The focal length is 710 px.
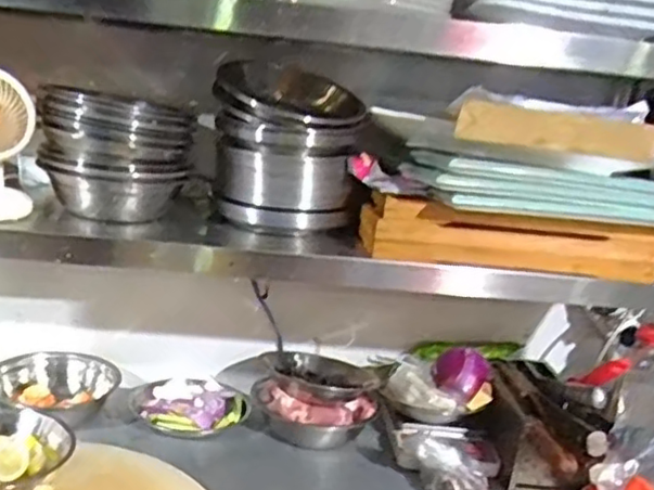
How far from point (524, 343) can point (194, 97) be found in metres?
0.740

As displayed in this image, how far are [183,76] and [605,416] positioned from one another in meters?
0.817

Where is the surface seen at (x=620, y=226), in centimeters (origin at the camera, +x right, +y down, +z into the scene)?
(36.6, -2.0, 93.1)

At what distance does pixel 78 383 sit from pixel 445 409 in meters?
0.584

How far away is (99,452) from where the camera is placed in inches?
34.09

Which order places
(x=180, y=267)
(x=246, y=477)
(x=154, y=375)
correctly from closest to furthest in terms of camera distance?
(x=180, y=267)
(x=246, y=477)
(x=154, y=375)

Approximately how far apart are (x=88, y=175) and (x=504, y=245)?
53.2 centimetres

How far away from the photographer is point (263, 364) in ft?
3.812

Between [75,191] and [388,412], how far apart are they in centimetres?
57.6

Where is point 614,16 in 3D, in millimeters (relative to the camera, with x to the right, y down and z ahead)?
(350, -275, 943)

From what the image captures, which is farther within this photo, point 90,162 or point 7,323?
point 7,323

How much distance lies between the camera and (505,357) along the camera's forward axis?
1.243 meters

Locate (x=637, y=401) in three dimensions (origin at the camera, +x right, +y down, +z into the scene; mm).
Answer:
(384, 197, 897)

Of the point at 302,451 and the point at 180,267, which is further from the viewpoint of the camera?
the point at 302,451

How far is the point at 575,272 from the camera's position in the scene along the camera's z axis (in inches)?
37.43

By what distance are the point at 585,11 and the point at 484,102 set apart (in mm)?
210

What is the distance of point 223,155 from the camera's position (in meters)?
0.938

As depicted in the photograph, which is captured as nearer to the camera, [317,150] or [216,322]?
[317,150]

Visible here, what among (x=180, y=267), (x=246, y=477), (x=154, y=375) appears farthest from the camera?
(x=154, y=375)

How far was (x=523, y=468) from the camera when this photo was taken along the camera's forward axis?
3.332 feet

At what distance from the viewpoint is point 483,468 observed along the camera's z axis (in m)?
1.011

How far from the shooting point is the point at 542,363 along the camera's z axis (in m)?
1.301

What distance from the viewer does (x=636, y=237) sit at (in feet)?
3.095
